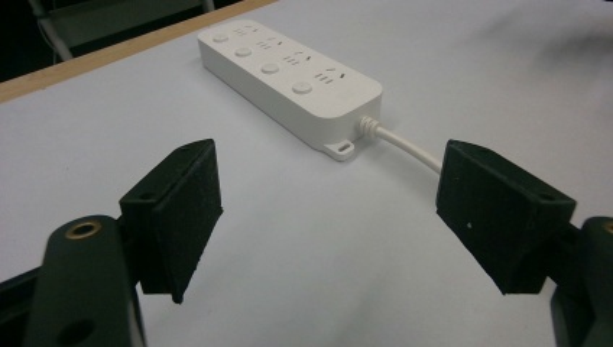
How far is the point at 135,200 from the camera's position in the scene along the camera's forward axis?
0.070m

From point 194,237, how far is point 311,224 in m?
0.111

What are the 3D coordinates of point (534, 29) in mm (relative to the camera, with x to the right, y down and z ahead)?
(279, -177, 382)

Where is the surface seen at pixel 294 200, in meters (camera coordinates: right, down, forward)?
(-0.008, 0.017, 0.206)

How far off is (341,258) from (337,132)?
0.091 metres

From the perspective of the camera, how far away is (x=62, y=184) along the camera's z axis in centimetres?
22.3

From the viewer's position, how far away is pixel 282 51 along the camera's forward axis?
0.288 meters

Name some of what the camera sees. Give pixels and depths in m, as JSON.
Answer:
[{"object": "white power strip", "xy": [288, 65], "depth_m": 0.270}]

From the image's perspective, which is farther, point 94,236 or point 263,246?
point 263,246

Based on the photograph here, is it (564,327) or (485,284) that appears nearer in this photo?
(564,327)

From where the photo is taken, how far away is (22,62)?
4.184 feet

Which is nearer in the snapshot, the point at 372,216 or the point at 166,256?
the point at 166,256

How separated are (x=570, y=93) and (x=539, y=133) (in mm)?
79

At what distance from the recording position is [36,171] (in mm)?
234

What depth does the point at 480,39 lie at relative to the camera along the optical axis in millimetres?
366

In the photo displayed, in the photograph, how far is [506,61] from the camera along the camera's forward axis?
0.327 metres

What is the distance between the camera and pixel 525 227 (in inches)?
2.89

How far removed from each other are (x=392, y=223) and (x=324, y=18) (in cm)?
34.0
